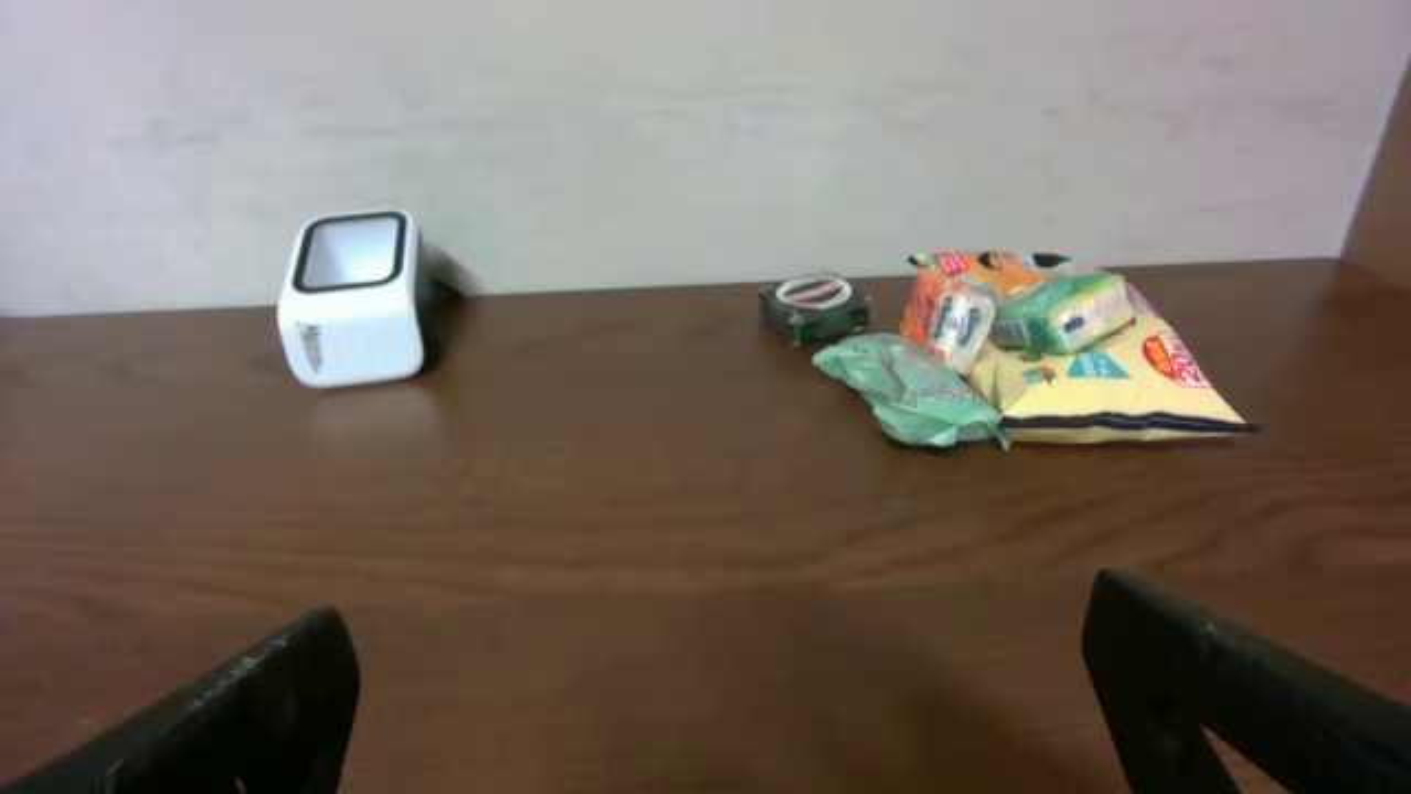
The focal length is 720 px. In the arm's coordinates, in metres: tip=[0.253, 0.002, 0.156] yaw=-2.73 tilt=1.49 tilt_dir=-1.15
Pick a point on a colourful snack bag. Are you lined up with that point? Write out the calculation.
Colourful snack bag: at (949, 318)
Going straight down, the gripper lands: below the image
Gap right in the image ~ 0.146 m
Gap up in the image ~ 0.336 m
Image right, in the arm's axes = (cos(yaw), sin(yaw)) = (cos(-2.73), sin(-2.73)) = (-0.916, -0.400)
Image up, in the arm's axes = (-sin(yaw), cos(yaw)) = (0.400, -0.916)
Move = gap right * image right + gap up * image up = 0.146 * (-0.916, -0.400) + 0.336 * (0.400, -0.916) = (0.001, -0.366) m
New position = tip + move = (0.253, 0.002) + (0.001, -0.366) = (0.254, -0.364) m
Distance to move = sqrt(0.001**2 + (-0.366)**2) = 0.366 m
Lined up (within 0.02 m)? 0.366 >= 0.02, so no
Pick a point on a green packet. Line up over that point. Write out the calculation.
Green packet: at (933, 411)
Going straight down, the gripper lands: below the image
Gap right in the image ~ 0.122 m
Gap up in the image ~ 0.271 m
Image right, in the arm's axes = (cos(yaw), sin(yaw)) = (cos(-2.73), sin(-2.73)) = (-0.916, -0.400)
Image up, in the arm's axes = (-sin(yaw), cos(yaw)) = (0.400, -0.916)
Move = gap right * image right + gap up * image up = 0.122 * (-0.916, -0.400) + 0.271 * (0.400, -0.916) = (-0.003, -0.297) m
New position = tip + move = (0.253, 0.002) + (-0.003, -0.297) = (0.250, -0.295) m
Distance to move = sqrt((-0.003)**2 + (-0.297)**2) = 0.297 m
Already lined up (within 0.02 m)? 0.297 >= 0.02, so no
